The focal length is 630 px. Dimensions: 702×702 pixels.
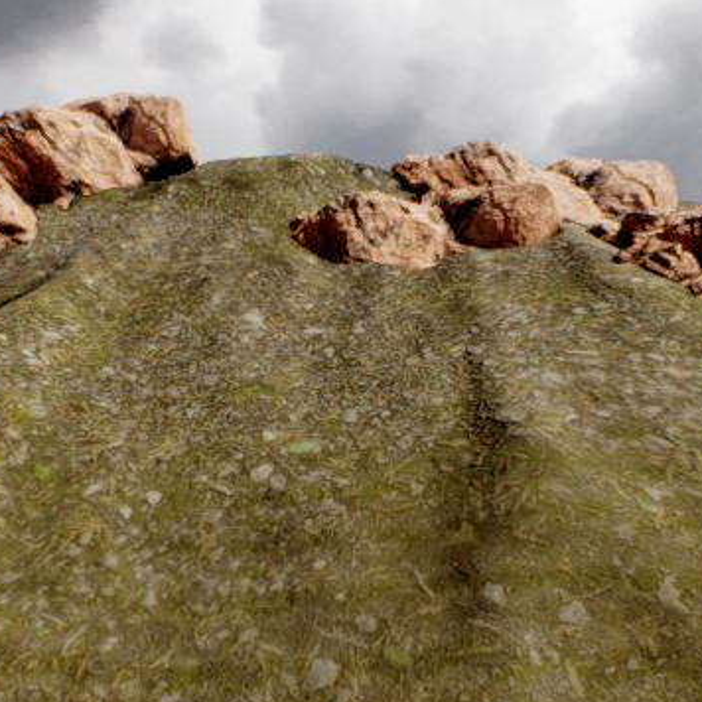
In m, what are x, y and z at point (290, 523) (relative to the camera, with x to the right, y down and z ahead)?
(-2.77, 8.02, 28.63)

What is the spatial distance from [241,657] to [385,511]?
29.0 ft

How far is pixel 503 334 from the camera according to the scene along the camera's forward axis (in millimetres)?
40449

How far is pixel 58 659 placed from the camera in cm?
2347

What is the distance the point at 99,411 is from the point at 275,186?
142 feet

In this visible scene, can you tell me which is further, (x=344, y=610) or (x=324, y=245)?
(x=324, y=245)

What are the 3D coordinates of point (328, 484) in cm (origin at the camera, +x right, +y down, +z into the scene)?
(-111, 663, 3073)

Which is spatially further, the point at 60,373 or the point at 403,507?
the point at 60,373

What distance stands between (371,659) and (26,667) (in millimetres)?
13337

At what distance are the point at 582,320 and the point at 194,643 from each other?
30.3 m

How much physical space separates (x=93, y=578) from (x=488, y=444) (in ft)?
62.4

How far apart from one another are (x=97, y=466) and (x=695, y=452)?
98.9 feet

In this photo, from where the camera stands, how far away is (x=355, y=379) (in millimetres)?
39653

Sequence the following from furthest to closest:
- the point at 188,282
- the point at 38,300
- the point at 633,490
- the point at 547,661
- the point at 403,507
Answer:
the point at 188,282 > the point at 38,300 > the point at 403,507 > the point at 633,490 > the point at 547,661

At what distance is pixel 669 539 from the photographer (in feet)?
75.3

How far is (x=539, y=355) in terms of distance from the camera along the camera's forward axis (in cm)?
3725

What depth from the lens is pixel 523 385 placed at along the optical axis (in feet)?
112

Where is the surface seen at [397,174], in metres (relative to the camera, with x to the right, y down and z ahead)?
(5.85, -21.93, 81.07)

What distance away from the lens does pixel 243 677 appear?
21.5m

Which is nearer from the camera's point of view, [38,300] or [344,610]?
[344,610]

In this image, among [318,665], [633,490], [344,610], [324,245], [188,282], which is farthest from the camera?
[324,245]

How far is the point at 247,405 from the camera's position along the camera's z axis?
3836 centimetres

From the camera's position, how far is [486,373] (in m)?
36.5
